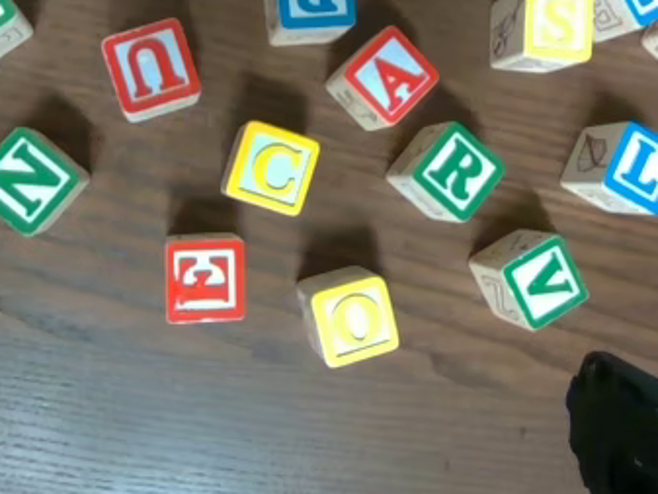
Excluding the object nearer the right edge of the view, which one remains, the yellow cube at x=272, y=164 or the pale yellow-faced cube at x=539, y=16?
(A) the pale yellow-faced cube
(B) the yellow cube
B
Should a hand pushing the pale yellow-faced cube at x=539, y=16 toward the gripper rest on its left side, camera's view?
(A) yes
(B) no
B
